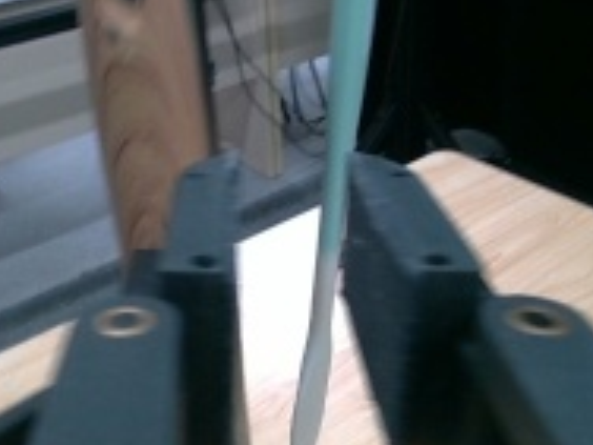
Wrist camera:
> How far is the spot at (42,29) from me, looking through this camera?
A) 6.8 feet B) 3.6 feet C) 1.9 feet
B
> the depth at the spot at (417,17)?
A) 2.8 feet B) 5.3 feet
B
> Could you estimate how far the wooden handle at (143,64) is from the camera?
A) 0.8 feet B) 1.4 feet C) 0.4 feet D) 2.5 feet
C
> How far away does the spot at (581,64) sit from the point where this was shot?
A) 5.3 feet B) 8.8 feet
A
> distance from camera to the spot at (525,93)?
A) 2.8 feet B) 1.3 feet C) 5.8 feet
C
